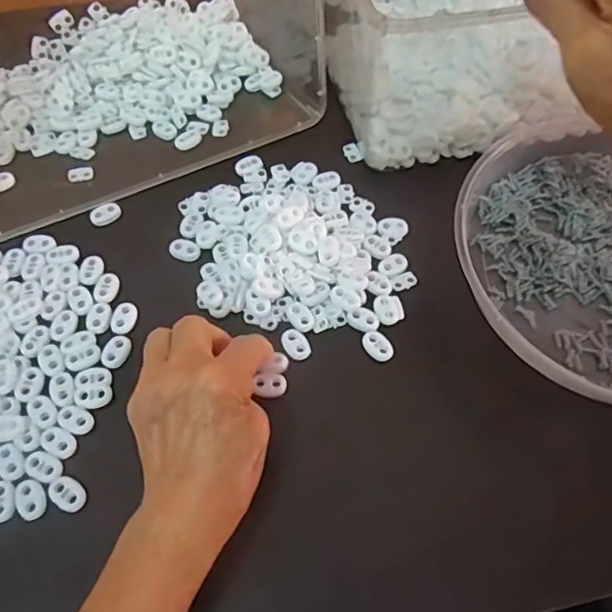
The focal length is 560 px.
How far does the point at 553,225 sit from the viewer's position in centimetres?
42.3

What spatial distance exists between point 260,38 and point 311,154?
134 millimetres

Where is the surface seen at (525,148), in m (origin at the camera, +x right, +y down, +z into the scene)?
(0.179, -0.128, 0.453)

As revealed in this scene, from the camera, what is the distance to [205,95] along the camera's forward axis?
0.475 metres

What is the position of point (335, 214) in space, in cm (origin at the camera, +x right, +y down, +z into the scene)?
(2.2, -7.0, 42.2)

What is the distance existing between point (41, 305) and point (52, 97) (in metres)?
0.198

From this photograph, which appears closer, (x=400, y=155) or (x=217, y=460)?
(x=217, y=460)

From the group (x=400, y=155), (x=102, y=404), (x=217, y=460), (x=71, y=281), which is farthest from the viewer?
(x=400, y=155)

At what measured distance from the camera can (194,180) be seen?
43.8 cm

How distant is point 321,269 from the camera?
0.389 meters

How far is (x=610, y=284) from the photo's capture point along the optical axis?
1.301ft

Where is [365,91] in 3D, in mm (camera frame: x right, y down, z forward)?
(48, -173, 450)

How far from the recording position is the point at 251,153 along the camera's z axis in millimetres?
455

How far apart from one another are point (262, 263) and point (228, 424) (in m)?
0.140

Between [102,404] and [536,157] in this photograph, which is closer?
[102,404]

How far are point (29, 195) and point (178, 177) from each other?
113 mm

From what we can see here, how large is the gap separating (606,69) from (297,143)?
0.256 m

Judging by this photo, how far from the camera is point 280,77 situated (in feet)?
1.596

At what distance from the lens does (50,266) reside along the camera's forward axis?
39.4cm

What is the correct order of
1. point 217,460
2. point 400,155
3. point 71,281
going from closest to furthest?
point 217,460
point 71,281
point 400,155

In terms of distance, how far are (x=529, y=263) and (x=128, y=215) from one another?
299mm

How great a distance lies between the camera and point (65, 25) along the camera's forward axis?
46.2cm

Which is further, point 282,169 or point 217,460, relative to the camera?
point 282,169
